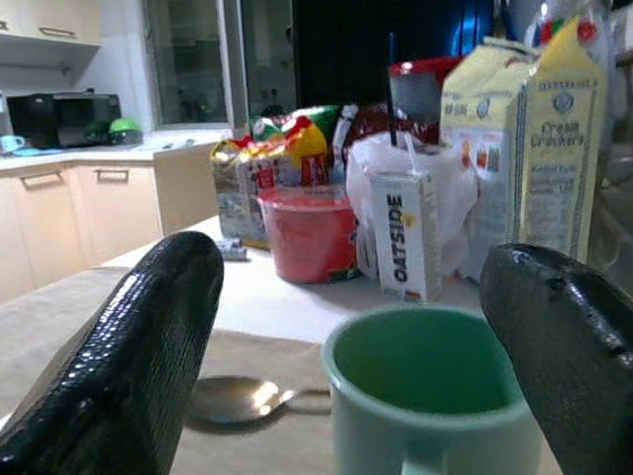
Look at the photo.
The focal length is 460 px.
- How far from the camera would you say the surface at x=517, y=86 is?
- about 35.3 cm
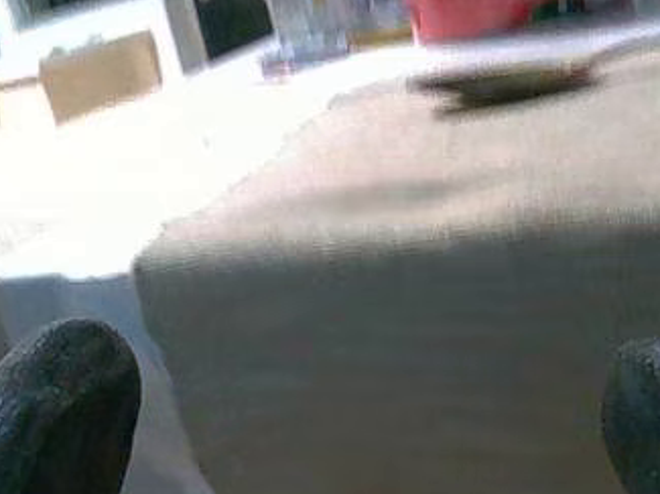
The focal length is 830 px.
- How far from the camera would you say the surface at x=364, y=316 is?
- about 20.2 cm
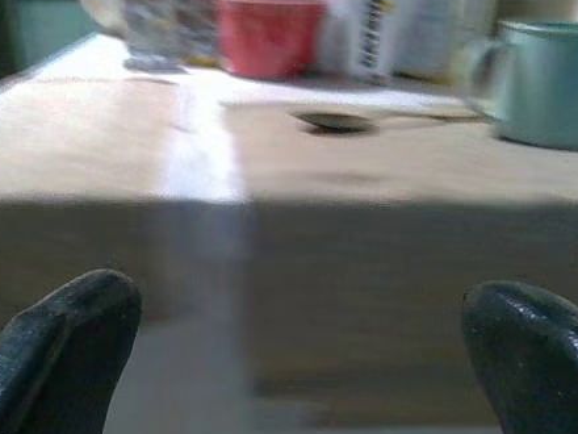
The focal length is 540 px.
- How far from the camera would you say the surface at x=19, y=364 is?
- about 6.3 cm
